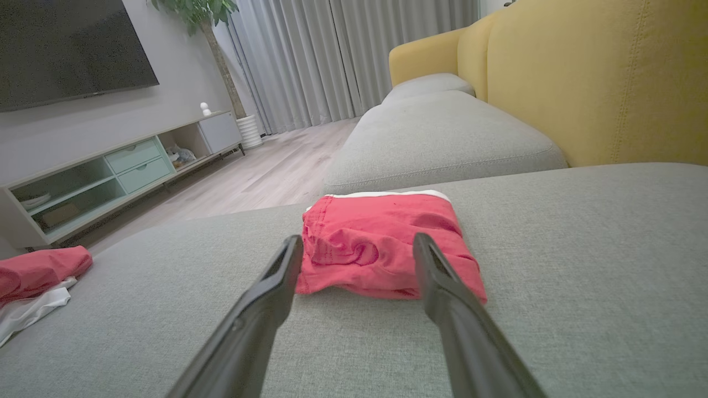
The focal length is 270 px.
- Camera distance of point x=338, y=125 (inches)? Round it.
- About 132 in from the camera.
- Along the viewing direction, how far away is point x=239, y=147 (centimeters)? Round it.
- It's roughly 317 cm from the lens.
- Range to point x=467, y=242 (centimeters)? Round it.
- Roughly 27 cm from the viewpoint.
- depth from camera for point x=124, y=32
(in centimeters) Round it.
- Somewhere near 213 cm.
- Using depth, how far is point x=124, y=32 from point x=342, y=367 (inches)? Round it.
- I'd say 125 in.
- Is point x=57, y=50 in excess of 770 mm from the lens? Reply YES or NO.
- YES.
